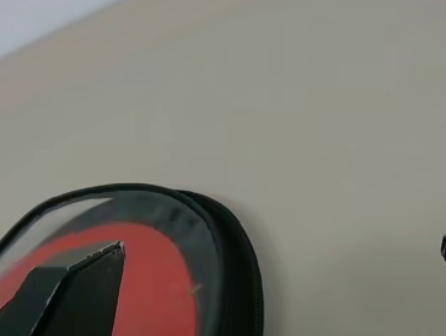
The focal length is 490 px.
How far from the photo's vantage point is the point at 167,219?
222 millimetres

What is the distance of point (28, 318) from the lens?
6.6 centimetres

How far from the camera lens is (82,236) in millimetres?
229

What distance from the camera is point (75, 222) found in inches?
9.54

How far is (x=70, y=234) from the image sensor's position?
0.23 meters

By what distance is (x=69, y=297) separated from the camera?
7.3cm

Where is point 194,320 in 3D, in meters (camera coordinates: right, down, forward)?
(-0.010, 0.055, 0.171)

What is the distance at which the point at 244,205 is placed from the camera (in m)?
0.23

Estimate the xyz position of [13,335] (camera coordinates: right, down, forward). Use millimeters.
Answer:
(-28, 22, 63)

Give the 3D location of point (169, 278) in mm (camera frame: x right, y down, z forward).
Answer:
(-22, 45, 195)

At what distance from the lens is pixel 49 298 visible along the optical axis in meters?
0.07

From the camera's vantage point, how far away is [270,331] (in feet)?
0.59
